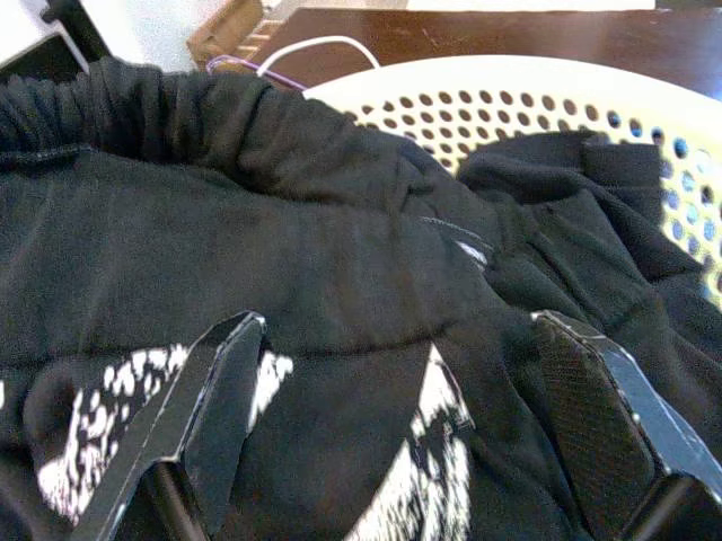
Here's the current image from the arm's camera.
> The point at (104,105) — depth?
Around 17.4 cm.
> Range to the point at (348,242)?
Around 13.6 cm.
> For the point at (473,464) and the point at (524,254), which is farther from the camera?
The point at (524,254).
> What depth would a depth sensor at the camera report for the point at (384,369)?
Around 11.2 cm.
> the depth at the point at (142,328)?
Around 11.3 cm.
